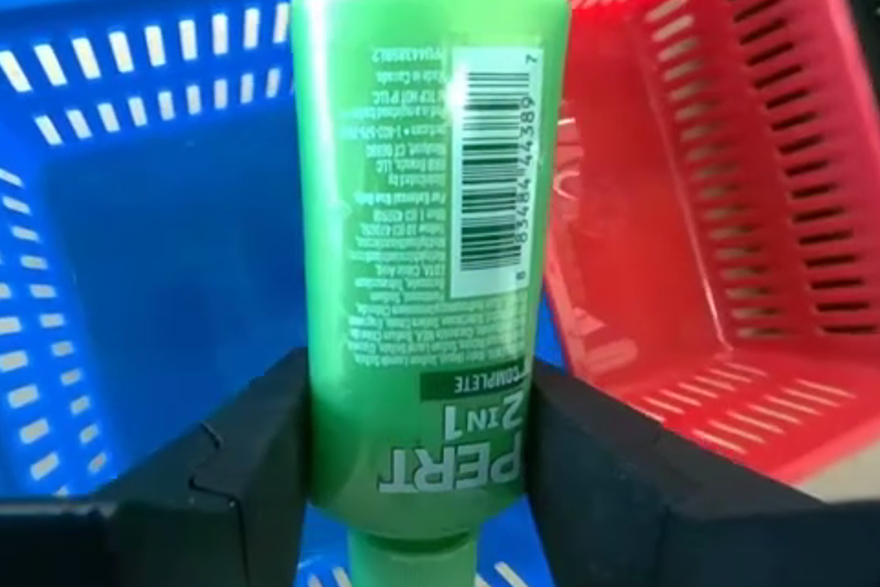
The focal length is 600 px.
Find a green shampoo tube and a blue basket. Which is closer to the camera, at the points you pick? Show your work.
Green shampoo tube: at (428, 211), depth ≈ 7.3 cm
Blue basket: at (41, 250), depth ≈ 17.0 cm
Comparison: 7.3 < 17.0
Closer: green shampoo tube
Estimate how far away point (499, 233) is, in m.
0.07
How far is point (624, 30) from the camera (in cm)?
24.9
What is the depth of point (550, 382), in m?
0.09
